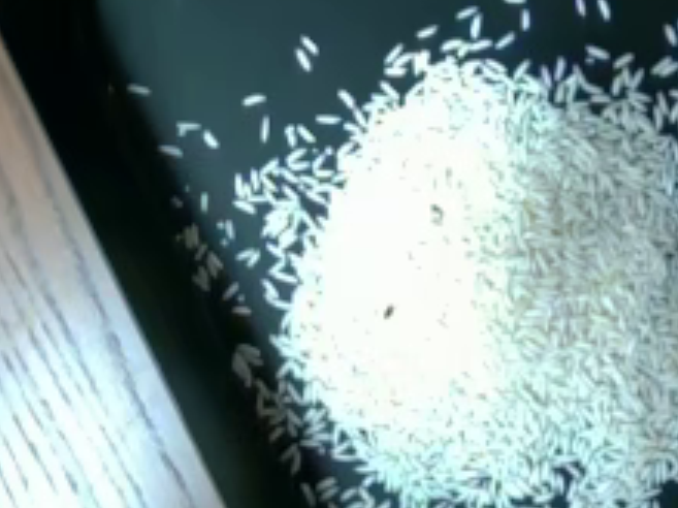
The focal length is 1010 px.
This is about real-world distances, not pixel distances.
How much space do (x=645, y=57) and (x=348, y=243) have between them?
0.10 m

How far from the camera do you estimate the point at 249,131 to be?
286 millimetres

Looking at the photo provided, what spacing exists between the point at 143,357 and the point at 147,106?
73 millimetres

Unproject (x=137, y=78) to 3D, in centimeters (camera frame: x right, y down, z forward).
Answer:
(-5.8, -5.0, 28.7)

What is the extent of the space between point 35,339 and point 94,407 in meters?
0.03

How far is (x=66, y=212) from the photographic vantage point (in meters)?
0.29

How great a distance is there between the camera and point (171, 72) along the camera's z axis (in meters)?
0.29

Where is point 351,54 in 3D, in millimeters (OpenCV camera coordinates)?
(3, -57, 283)

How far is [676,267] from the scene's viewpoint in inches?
11.09

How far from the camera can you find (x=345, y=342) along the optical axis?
28.7cm

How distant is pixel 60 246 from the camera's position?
292 mm

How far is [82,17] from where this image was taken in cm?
28.5

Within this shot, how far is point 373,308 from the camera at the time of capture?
0.29 metres

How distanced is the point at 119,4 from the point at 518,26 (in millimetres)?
114

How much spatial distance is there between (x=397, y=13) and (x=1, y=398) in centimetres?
16.0

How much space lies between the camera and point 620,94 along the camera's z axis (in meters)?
0.28

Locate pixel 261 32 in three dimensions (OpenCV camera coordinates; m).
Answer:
(-0.022, -0.063, 0.284)
